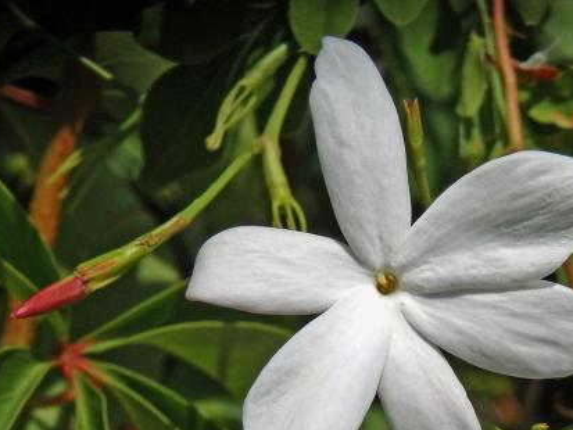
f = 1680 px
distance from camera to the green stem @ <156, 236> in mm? Approximately 151 millimeters.
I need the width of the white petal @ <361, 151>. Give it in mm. Approximately 7 millimeters.
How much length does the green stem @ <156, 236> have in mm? Approximately 19 millimeters.
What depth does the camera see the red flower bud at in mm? Approximately 146 millimeters.
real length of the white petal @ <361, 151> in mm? Approximately 20 millimeters.
